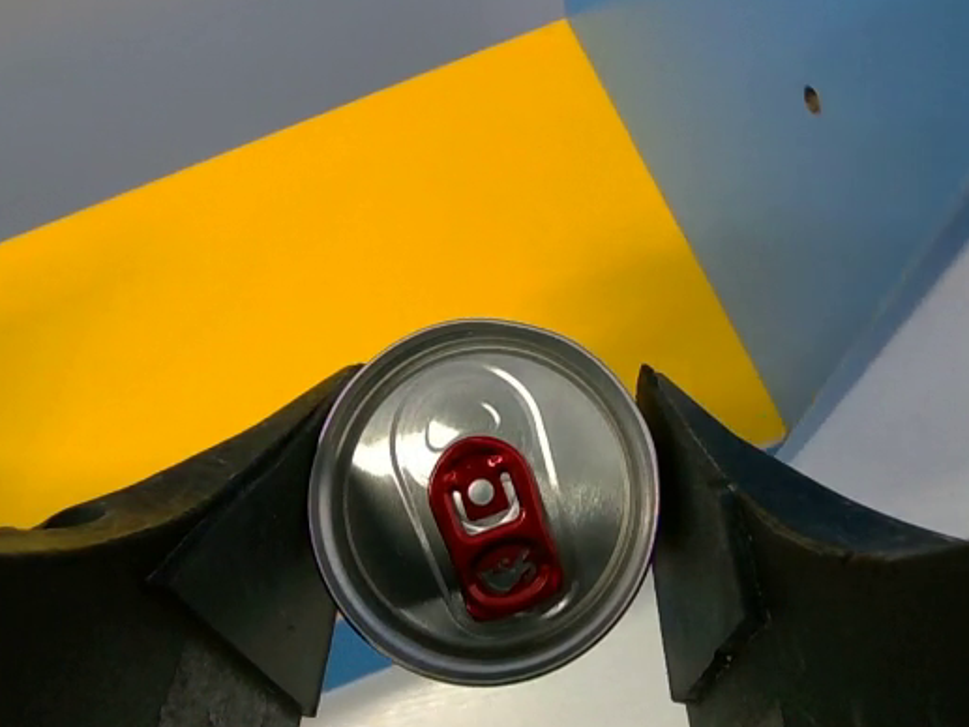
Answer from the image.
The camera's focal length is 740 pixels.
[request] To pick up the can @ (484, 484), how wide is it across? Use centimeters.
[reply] Looks like 5.1 centimetres.
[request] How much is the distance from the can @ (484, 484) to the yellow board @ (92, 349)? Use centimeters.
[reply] 24.7 centimetres
